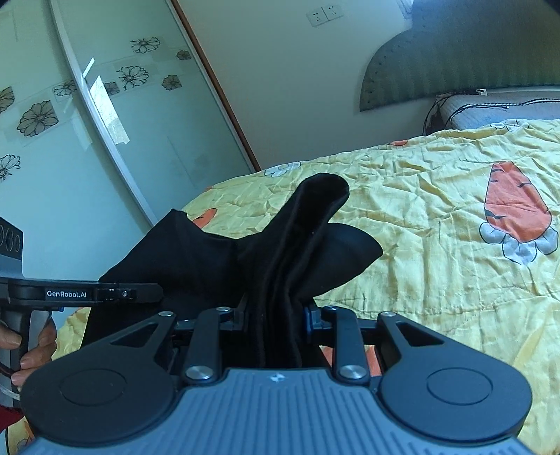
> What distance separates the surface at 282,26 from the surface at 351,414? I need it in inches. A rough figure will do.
Around 58 in.
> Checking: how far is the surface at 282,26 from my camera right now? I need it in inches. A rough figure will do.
Around 40 in.
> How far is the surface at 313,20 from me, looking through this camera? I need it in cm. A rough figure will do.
Around 95 cm.
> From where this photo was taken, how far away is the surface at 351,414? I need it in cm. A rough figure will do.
Around 4 cm.
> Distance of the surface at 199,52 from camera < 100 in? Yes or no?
Yes.
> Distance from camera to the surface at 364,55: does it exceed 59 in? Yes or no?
No.
